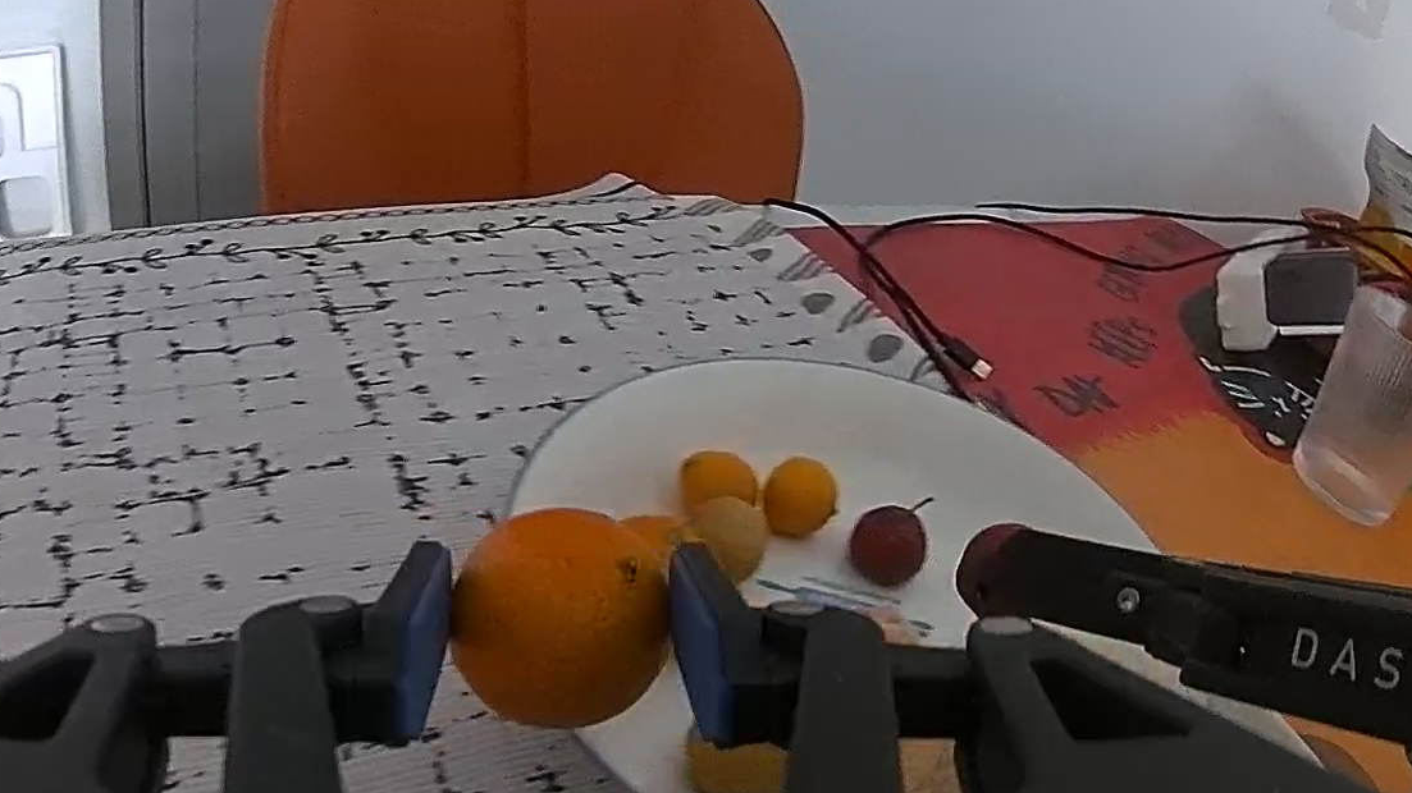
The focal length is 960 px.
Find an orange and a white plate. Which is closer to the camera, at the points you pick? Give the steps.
Orange: at (557, 636), depth ≈ 13.0 cm
White plate: at (898, 440), depth ≈ 31.9 cm
Depths: 13.0 < 31.9
Closer: orange
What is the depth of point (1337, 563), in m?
0.331
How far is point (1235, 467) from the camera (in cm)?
39.1
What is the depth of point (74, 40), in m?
1.388
